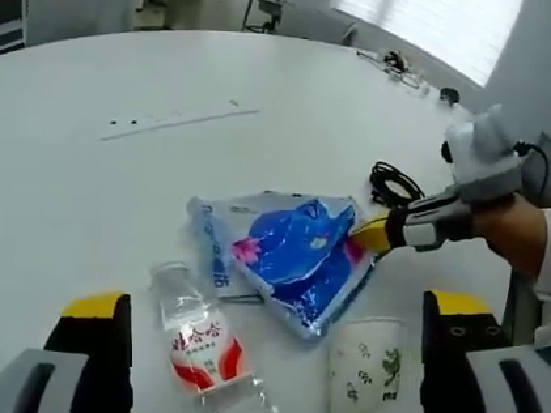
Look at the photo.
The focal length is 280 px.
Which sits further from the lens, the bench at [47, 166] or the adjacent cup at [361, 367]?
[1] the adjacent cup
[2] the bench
2
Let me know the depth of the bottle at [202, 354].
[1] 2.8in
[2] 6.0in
2
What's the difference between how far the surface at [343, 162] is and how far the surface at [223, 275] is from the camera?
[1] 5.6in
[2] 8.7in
2
